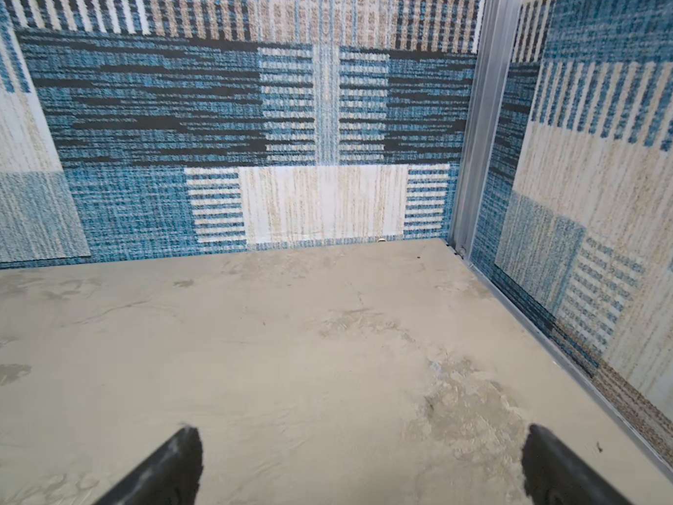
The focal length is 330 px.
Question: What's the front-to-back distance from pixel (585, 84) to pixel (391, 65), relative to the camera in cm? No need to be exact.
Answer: Approximately 13 cm.

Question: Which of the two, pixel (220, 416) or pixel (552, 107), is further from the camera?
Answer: Pixel (552, 107), I'd say.

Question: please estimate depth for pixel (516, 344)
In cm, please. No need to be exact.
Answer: Pixel (516, 344) sits about 32 cm away.

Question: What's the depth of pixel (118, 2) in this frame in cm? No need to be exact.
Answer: That's 40 cm.

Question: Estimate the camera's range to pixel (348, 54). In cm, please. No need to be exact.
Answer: The camera is 44 cm from pixel (348, 54).

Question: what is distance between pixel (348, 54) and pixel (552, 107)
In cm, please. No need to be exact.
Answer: I get 26 cm.

